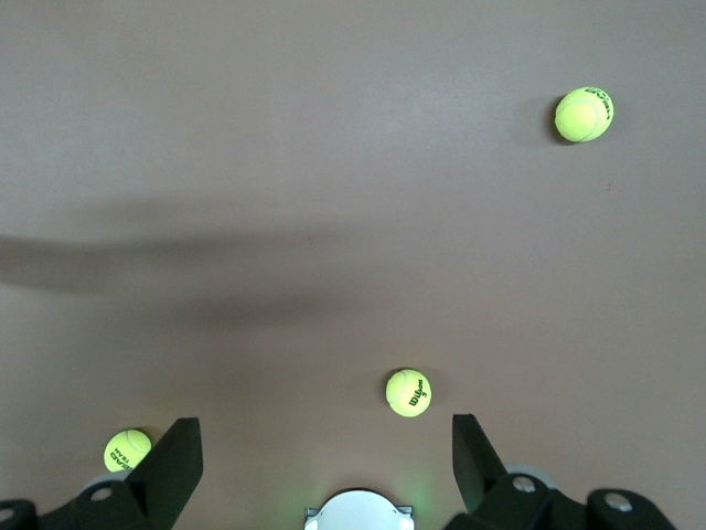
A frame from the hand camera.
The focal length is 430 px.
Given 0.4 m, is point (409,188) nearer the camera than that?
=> no
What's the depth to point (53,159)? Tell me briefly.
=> 0.60 m, roughly.
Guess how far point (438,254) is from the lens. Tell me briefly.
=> About 0.62 m.
